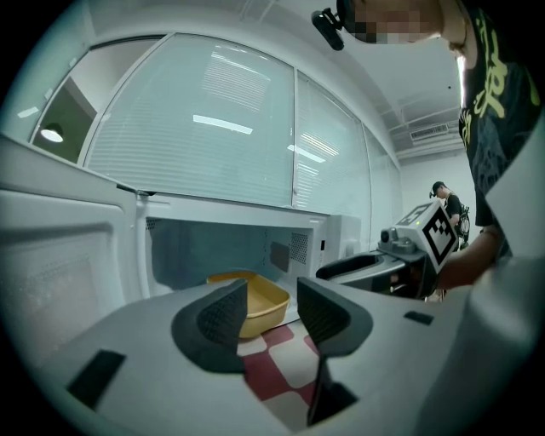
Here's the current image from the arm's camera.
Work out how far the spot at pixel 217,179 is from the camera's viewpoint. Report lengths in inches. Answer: 20.8 in.
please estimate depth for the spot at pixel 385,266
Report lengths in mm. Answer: 117 mm.
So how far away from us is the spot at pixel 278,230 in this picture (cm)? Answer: 39.1 cm.
